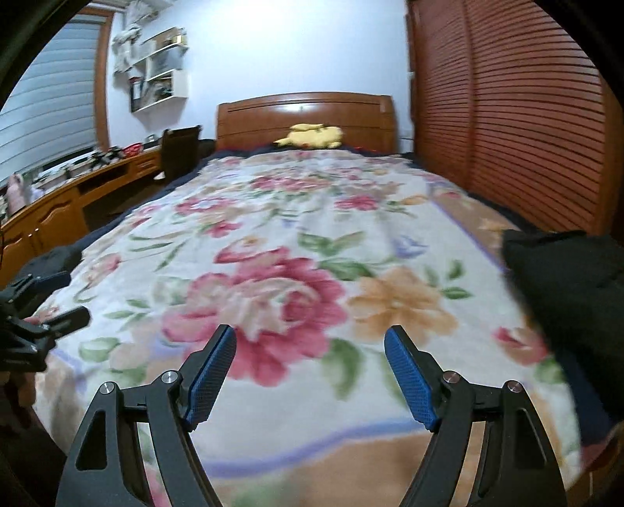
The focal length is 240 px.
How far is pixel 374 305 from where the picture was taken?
1.151ft

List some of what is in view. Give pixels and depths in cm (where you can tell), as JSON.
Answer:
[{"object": "chair", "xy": [178, 150], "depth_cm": 121.8}, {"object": "black garment", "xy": [566, 289]}, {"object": "yellow plush toy", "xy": [310, 137], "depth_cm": 158.0}, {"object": "wooden desk", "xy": [59, 203]}, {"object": "wooden headboard", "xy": [304, 113], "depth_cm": 165.2}]

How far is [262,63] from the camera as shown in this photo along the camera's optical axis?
1468mm

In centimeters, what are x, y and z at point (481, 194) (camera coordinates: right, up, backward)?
(66.8, 28.4, -74.7)

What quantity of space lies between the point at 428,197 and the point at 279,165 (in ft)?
3.239

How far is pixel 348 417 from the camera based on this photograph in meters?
0.204

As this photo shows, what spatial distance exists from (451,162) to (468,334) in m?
1.031

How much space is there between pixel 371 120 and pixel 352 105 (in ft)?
0.652

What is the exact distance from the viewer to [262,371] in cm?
25.7

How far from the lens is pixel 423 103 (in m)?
1.160

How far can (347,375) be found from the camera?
25.1 cm

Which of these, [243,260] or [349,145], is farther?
[349,145]

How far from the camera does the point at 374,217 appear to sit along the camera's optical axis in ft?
2.076

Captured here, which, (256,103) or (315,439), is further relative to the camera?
(256,103)

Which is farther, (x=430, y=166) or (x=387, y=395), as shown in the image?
(x=430, y=166)

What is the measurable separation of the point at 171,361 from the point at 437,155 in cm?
143.4

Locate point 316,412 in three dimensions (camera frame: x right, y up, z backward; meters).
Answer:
(0.004, -0.147, -0.211)

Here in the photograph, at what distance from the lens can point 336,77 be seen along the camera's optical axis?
1.521 metres
